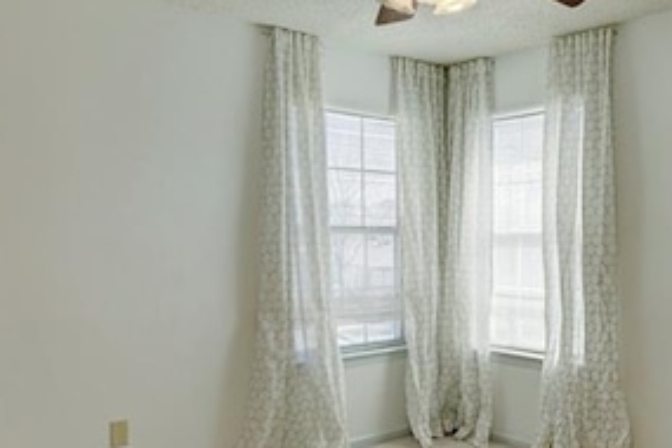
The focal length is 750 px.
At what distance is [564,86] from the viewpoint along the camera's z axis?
388 centimetres

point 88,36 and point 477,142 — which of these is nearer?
point 88,36

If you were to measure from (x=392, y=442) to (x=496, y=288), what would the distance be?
1102mm

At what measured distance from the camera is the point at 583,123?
3773 millimetres

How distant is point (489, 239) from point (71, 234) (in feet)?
7.41

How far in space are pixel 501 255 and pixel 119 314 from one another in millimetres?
2131

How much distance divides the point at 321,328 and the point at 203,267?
2.22 ft

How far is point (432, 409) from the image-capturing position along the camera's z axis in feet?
14.8

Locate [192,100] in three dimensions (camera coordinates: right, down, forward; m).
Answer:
(-0.67, -0.59, 3.83)

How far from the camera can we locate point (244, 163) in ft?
13.0

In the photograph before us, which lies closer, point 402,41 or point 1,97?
point 1,97

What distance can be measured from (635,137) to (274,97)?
1845 mm

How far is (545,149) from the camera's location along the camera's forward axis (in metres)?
4.01

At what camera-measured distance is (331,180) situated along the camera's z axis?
433 centimetres

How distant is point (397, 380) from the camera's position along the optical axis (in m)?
4.52

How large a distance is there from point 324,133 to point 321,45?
482mm

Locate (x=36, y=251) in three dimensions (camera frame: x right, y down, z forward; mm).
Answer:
(-1226, 121, 3405)

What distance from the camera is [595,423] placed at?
3667 mm

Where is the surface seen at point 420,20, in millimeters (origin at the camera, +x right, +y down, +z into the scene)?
(434, -1004, 3742)

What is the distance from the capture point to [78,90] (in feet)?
11.5
